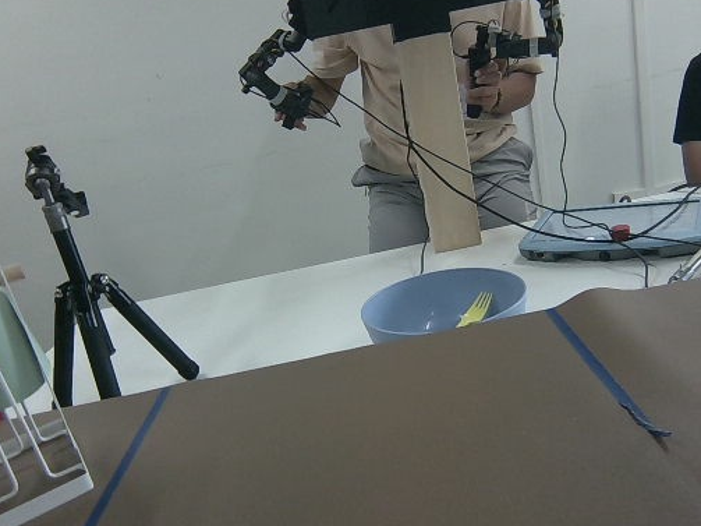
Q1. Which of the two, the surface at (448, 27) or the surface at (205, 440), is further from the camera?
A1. The surface at (448, 27)

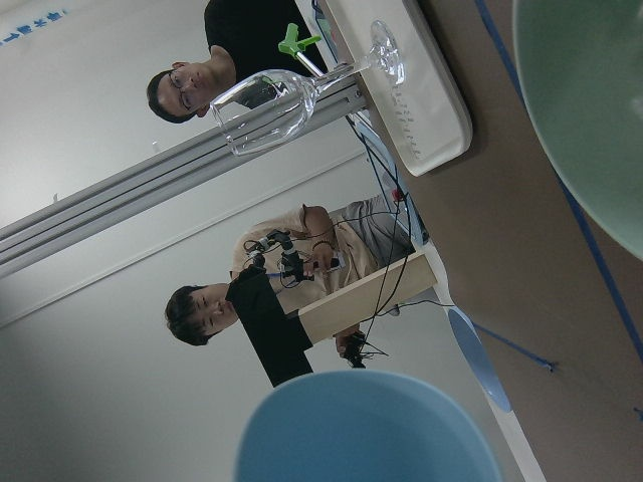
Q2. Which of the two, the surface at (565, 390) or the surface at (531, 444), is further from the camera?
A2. The surface at (531, 444)

